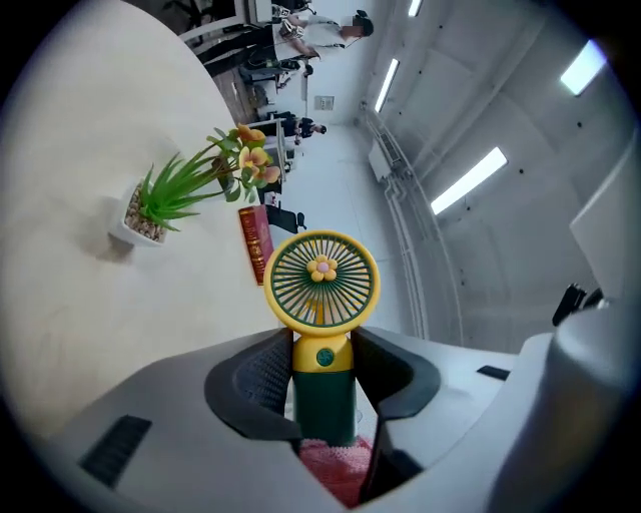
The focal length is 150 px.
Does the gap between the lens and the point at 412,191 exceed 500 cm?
Nope
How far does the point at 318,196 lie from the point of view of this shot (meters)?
Depth: 3.188 m.
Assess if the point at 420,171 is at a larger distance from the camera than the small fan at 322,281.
Yep
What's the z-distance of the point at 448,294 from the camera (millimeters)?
Its depth is about 2516 mm.
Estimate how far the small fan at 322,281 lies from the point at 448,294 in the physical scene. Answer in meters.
3.637 m
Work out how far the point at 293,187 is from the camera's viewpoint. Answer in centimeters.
The camera is 312.8 cm from the point at 293,187.
